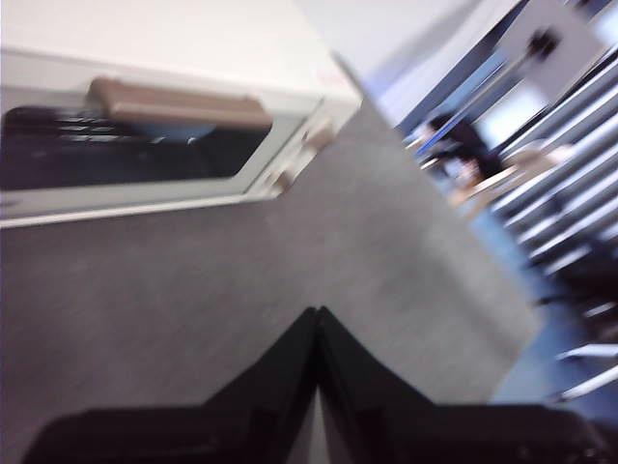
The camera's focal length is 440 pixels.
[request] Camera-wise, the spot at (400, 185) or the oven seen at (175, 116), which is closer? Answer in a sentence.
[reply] Of the spot at (400, 185) and the oven seen at (175, 116), the one in front from the camera's view is the oven seen at (175, 116).
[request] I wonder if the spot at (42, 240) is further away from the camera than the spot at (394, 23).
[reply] Nope
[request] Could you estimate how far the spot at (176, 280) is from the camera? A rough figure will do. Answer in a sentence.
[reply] The image puts the spot at (176, 280) at a depth of 45 cm.
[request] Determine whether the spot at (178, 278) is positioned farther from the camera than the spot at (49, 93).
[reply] Yep
